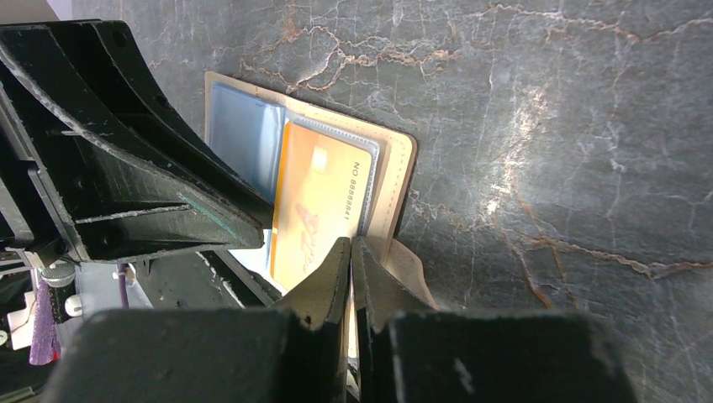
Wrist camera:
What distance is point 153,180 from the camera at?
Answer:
15.8 centimetres
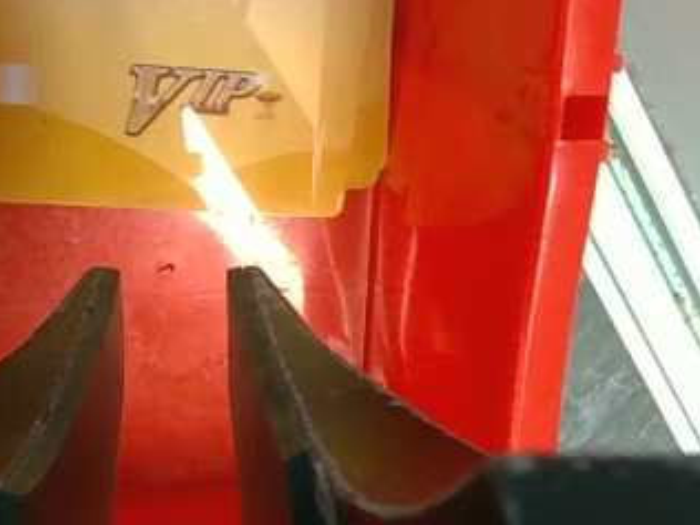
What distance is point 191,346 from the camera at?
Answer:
23.3 centimetres
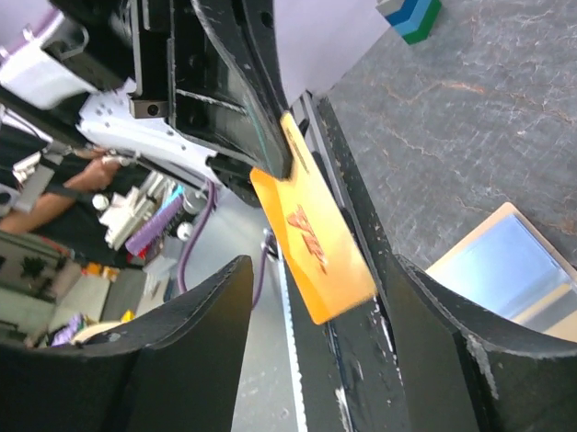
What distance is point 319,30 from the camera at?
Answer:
68.9 centimetres
